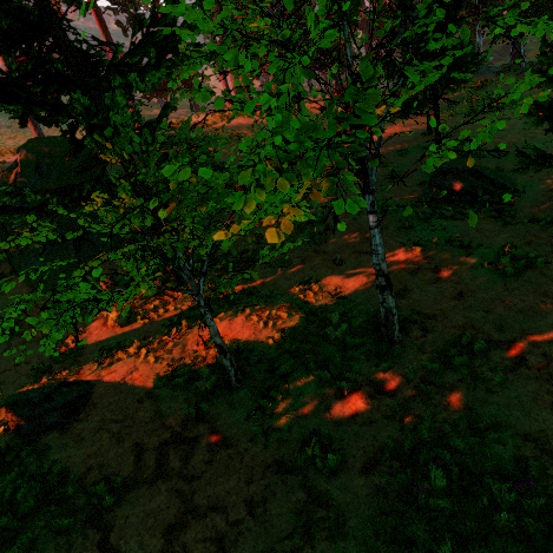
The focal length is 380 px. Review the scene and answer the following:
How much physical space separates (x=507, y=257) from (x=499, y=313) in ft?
5.49

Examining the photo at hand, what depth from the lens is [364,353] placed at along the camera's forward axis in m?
7.46

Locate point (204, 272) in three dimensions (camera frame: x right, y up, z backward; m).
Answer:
(-1.23, 0.07, -6.70)

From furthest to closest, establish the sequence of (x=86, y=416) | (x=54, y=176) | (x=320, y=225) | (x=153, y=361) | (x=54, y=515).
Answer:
(x=54, y=176) > (x=320, y=225) > (x=153, y=361) > (x=86, y=416) > (x=54, y=515)

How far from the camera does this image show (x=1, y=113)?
4406 centimetres

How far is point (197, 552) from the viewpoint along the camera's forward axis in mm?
5353

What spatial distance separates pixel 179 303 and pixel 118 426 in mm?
4770

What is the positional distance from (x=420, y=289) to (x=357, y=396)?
10.9ft

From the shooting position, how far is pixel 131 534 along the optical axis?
577 centimetres

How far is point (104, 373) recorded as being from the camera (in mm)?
9609

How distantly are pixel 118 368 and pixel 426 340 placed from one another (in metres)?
7.22

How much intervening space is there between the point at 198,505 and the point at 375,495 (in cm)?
269

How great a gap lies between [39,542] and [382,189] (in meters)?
14.8

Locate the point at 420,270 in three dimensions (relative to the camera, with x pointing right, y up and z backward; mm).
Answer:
(3680, 154, -9338)

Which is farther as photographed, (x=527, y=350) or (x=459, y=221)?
(x=459, y=221)

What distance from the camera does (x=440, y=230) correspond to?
10.3 meters

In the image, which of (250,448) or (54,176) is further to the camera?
(54,176)

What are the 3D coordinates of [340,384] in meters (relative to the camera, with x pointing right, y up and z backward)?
(1.19, -1.99, -6.91)

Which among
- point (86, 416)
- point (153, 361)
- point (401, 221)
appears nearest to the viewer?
point (86, 416)

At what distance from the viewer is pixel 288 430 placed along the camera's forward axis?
6.56 meters

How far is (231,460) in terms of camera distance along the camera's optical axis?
6.43 m

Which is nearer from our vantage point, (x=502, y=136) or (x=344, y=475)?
(x=344, y=475)

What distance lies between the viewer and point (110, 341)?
10929 mm
